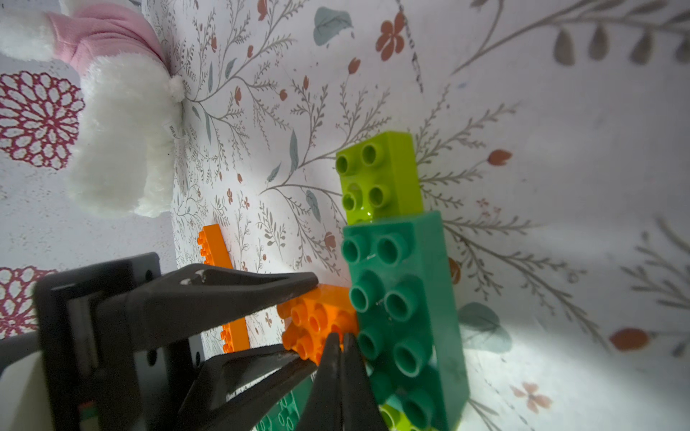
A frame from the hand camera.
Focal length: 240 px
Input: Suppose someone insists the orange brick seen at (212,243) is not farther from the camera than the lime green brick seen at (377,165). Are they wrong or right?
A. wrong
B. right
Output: A
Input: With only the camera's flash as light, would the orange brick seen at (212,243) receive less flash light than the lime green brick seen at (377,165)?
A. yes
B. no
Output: A
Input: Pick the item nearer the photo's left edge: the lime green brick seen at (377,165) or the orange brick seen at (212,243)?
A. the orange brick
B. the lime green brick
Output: A
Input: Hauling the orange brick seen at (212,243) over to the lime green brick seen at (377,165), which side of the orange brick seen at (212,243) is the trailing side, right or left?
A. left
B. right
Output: A
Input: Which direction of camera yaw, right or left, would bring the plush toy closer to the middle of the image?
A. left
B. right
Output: A
